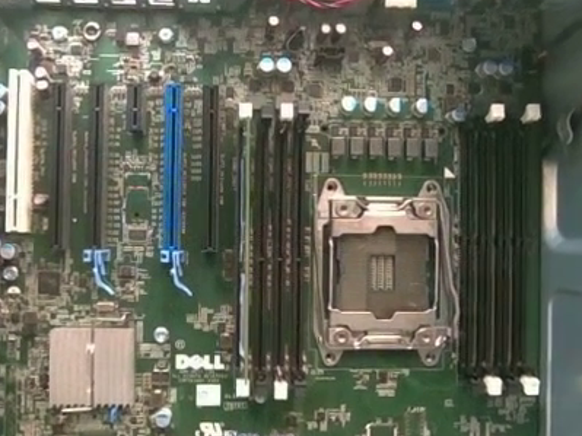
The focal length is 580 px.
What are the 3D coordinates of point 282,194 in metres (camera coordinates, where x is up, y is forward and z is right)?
(0.013, 0.321, -0.005)

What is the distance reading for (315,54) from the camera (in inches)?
13.02

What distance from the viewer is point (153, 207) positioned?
315mm

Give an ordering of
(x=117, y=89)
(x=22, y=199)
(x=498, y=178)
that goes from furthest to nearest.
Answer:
(x=498, y=178) → (x=117, y=89) → (x=22, y=199)

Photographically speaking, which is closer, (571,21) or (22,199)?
(22,199)

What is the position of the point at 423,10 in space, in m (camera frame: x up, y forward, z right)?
(0.118, 0.340, 0.075)

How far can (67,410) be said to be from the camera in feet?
0.967

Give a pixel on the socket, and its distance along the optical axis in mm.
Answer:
(382, 269), 327 mm

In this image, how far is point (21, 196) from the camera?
29.4 cm

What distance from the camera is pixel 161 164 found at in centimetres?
31.7

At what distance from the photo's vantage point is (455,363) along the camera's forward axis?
0.333 meters

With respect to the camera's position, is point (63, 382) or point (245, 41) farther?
point (245, 41)

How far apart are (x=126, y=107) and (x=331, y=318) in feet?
0.532

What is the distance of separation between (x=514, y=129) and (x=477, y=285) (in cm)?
9.1

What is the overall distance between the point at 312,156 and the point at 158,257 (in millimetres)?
103

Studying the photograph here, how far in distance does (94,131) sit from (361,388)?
0.206 meters

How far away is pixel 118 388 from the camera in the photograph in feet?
0.988

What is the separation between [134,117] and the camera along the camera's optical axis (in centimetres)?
30.9
